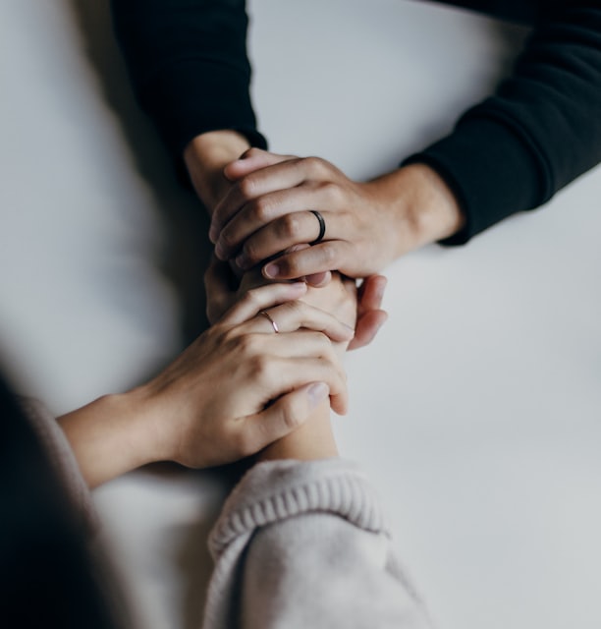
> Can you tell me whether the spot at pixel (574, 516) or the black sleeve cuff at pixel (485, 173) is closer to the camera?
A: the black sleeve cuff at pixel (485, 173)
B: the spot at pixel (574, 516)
B
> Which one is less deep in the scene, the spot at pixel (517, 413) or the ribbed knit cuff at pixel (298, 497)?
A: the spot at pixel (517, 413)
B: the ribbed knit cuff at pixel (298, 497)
B
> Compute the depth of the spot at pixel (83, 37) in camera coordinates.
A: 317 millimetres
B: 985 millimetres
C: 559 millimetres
B
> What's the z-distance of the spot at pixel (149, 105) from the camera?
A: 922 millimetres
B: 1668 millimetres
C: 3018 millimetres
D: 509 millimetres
A
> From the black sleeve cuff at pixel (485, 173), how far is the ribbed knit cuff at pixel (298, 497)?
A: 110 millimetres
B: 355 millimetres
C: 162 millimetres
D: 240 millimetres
B
